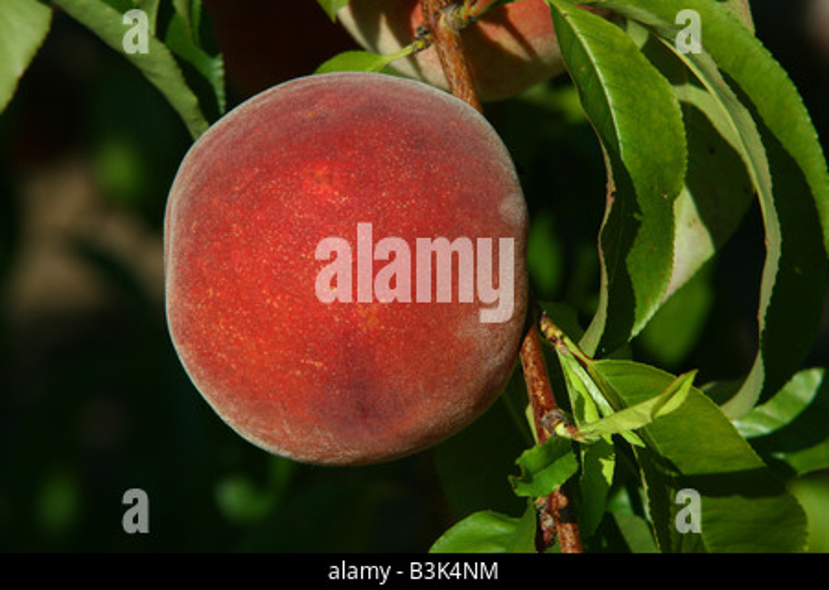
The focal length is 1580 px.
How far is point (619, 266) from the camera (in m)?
0.30
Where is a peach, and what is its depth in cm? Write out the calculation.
Position in the image: (349, 268)
Edge pixels: (334, 463), (360, 76)
Apparent size = √((360 − 334)² + (463 − 76)²) = 388 px
True size ≈ 7.4 cm
Depth = focal length × true size / apparent size = 1580 × 7.4 / 388 = 30.1 cm
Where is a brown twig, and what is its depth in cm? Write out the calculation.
Position in the image: (544, 430)
Edge pixels: (533, 318), (564, 552)
Apparent size = √((564 − 533)² + (552 − 318)²) = 236 px
True size ≈ 4.7 cm
Depth = focal length × true size / apparent size = 1580 × 4.7 / 236 = 31.5 cm
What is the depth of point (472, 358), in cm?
30.1
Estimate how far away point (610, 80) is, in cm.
30.8
